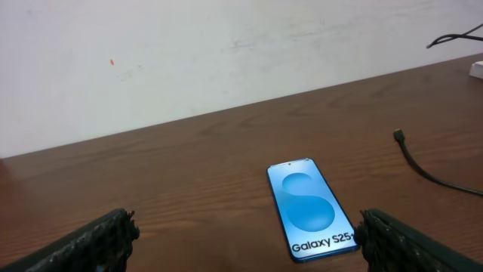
Query: Report the phone's offset above or below the gripper's aim line in the gripper frame.
A) up: 13.7 centimeters
B) down: 13.7 centimeters
Result: B
Query: Suppose you drive the end effector forward by 21 centimeters. Would you still come up short of the phone?
A) No
B) Yes
Result: A
Query: how far left or right do the fingers have to go to be in line with the phone
A) left: 8.2 centimeters
B) right: 8.2 centimeters
Result: B
